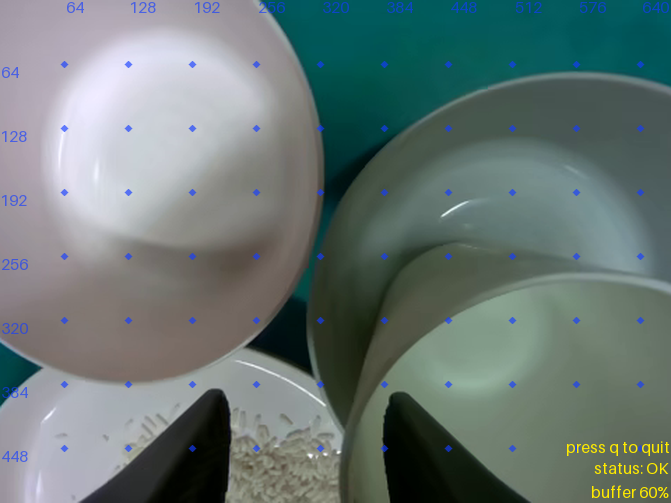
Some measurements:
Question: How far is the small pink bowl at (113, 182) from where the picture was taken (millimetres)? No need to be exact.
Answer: approximately 158 millimetres

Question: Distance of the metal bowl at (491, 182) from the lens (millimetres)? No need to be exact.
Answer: approximately 152 millimetres

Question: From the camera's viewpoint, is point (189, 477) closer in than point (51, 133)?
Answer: yes

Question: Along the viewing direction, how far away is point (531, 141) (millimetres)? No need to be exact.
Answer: approximately 147 millimetres

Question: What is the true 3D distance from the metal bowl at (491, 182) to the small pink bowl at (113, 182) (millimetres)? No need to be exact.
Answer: approximately 131 millimetres

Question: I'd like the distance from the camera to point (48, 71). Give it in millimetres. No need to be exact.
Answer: approximately 136 millimetres

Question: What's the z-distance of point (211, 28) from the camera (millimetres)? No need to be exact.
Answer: approximately 137 millimetres

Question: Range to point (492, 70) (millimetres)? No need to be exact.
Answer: approximately 152 millimetres

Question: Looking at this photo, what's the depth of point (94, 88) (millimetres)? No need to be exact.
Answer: approximately 146 millimetres

